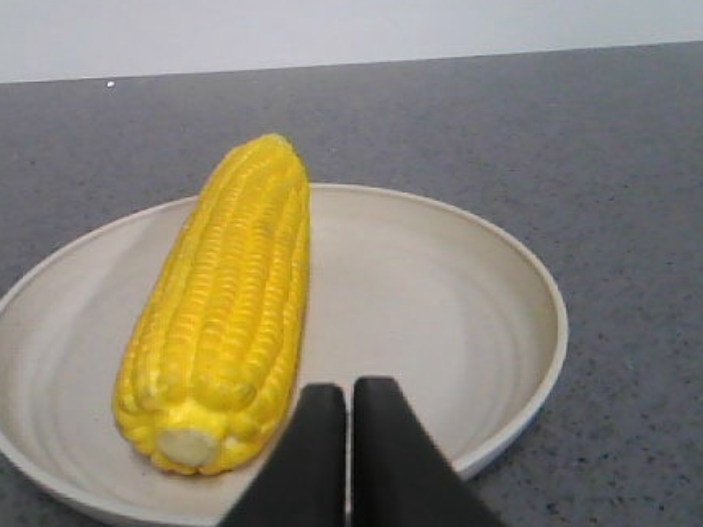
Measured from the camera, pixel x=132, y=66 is 61.2 cm away.
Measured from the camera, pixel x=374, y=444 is 9.6 cm away.
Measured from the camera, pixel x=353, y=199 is 34.7 cm away.
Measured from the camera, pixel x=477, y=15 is 61.6 cm away.
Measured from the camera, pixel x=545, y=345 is 25.9 cm away.
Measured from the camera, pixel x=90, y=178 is 42.2 cm away.
